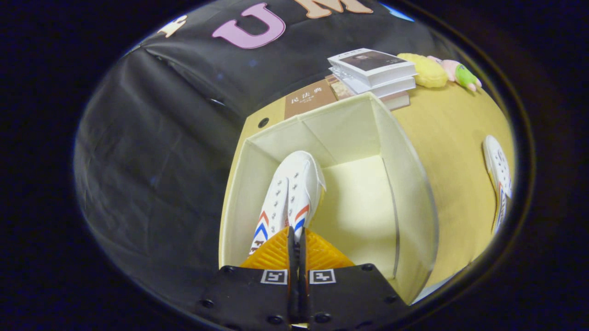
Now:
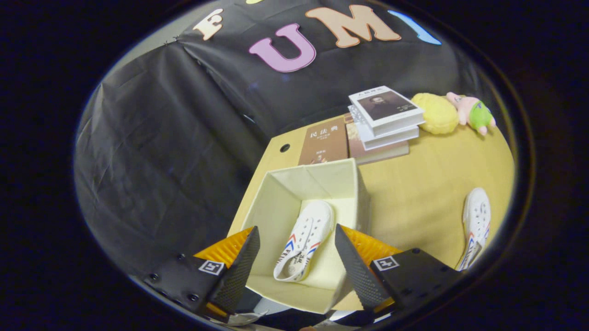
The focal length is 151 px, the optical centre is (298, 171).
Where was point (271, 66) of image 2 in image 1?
[237, 45]
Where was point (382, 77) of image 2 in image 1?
[358, 45]
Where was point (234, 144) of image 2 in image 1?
[206, 132]
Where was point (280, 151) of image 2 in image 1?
[259, 126]
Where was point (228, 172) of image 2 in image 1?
[205, 163]
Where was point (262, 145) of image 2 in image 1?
[236, 128]
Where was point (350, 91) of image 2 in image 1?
[328, 56]
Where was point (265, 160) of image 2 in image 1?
[243, 141]
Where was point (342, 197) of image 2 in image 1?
[353, 159]
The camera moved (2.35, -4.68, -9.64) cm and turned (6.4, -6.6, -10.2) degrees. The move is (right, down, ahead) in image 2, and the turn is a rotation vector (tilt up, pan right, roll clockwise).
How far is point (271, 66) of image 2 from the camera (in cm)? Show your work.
Match in image 1: (237, 45)
Lens distortion: too large to triangulate
Depth by eye: about 62.1 cm
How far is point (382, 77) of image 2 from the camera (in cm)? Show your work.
Match in image 1: (358, 45)
Lens distortion: too large to triangulate
Depth by eye: about 51.2 cm
